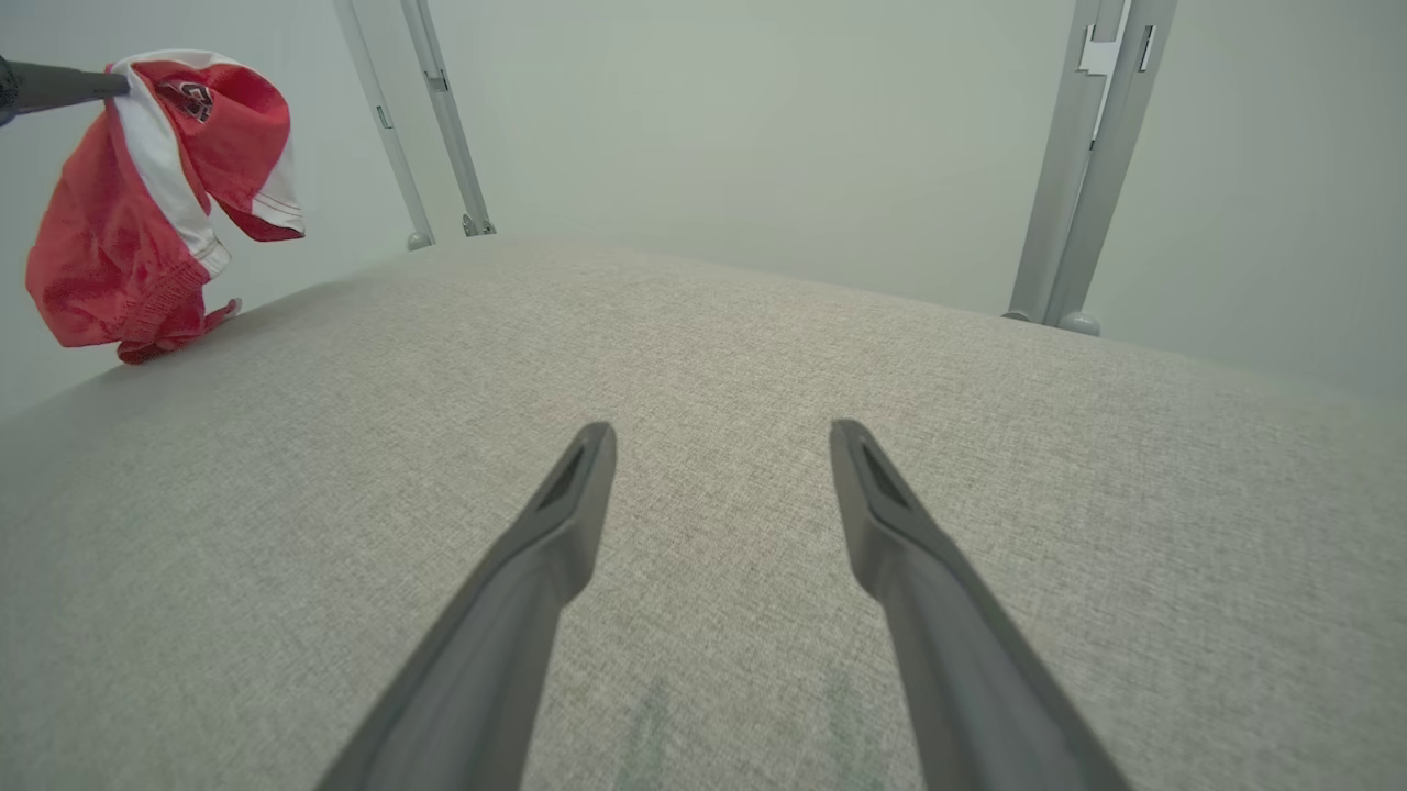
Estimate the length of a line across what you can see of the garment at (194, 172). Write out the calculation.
Real span ~ 21.0 cm
Endpoints: (118, 348), (242, 66)
Span in pixels = sqrt((242 - 118)**2 + (348 - 66)**2) = 308 px
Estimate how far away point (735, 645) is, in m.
0.152
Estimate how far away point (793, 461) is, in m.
0.212
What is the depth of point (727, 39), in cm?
63.7
